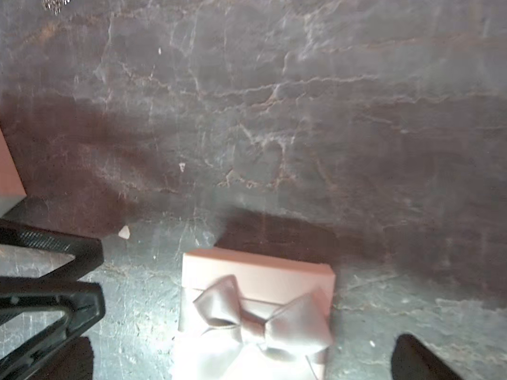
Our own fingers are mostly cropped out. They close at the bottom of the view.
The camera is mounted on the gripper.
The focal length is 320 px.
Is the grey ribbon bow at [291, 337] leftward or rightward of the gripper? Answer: right
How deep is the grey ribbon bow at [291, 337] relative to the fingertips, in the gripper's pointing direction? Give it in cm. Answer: 3.4
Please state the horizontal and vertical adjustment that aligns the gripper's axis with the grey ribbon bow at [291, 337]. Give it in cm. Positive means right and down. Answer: [2.3, 3.4]
